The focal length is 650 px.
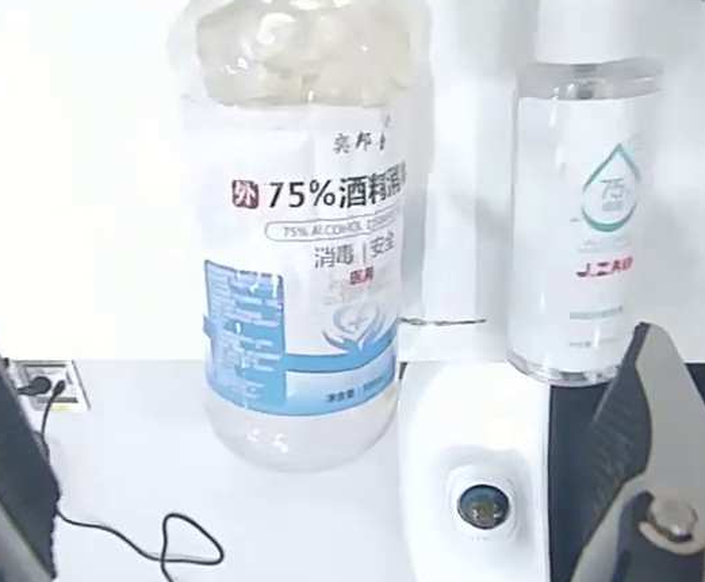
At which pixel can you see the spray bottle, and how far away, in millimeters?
[582,213], 180 millimeters

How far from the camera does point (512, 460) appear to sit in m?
0.60

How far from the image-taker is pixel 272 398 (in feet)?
0.62

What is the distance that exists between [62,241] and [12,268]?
1.20 inches

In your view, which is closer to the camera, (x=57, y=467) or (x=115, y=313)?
(x=115, y=313)

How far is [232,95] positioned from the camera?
16.0 cm

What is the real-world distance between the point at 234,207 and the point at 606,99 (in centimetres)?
9.9

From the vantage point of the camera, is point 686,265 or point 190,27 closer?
point 190,27

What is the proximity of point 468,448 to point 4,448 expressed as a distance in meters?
0.55

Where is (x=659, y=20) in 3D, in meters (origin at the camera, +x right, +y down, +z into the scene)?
(0.089, -0.079, 0.191)

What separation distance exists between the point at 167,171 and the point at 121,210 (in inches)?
1.07

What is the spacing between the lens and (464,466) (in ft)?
2.00

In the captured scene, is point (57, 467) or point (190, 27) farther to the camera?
point (57, 467)

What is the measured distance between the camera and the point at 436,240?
0.23 m

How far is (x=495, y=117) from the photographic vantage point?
21.0 cm

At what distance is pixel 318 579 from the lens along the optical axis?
3.966 ft

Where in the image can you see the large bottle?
(307,230)

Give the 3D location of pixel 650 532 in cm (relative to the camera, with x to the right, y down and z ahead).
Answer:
(3.8, 3.1, 8.4)

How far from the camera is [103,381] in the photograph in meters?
1.06
